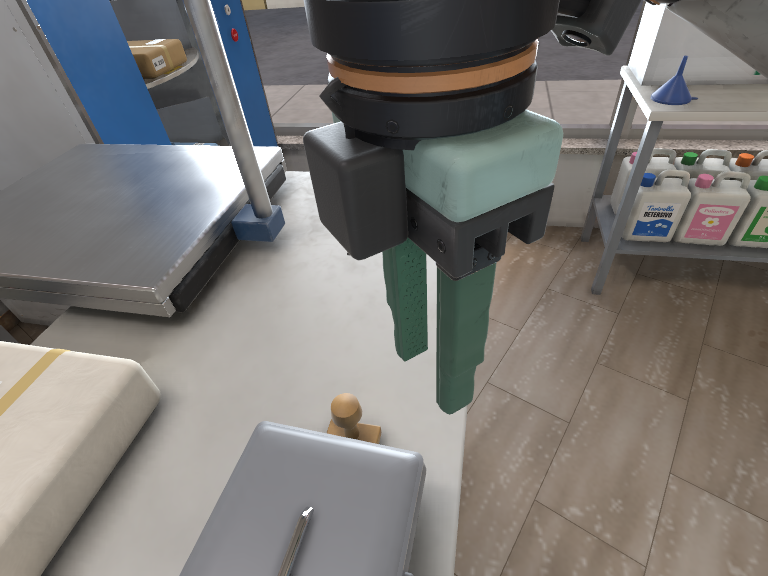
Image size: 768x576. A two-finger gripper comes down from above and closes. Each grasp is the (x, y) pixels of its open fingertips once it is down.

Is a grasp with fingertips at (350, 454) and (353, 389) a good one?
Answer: Yes

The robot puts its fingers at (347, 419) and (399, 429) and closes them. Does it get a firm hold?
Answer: No

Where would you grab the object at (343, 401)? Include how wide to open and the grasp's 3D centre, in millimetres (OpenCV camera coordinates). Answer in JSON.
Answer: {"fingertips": [[323, 428], [372, 413]], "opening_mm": 53, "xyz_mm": [-37, 137, 437]}

